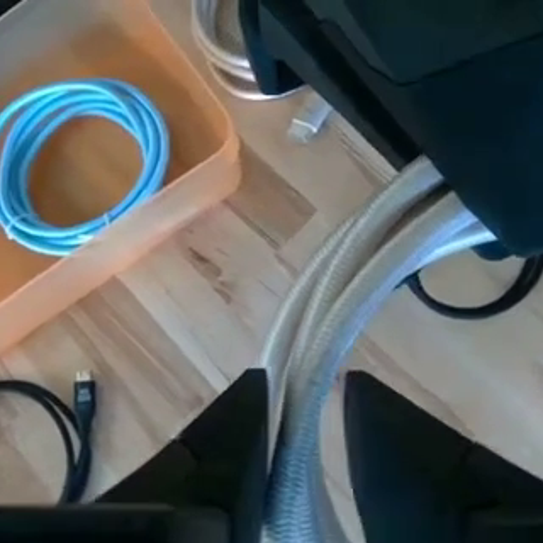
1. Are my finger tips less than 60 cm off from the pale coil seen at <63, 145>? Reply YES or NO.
YES
